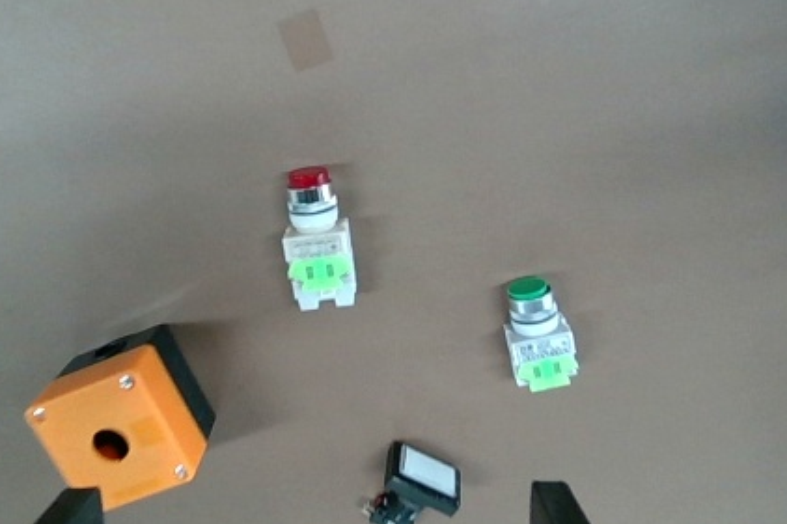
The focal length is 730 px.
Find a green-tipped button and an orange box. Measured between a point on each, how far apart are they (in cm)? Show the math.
Green-tipped button: pixel (524, 289), depth ≈ 42.6 cm
Orange box: pixel (124, 420), depth ≈ 40.4 cm
Difference in the image plane ≈ 24.0 cm
Depth difference = 42.6 − 40.4 = 2.2 cm
Straight-line distance = √(difference in the image plane² + depth difference²) = √(24.0² + 2.2²) = 24.1 cm
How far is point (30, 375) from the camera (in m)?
0.466
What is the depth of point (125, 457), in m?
0.412
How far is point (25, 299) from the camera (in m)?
0.450
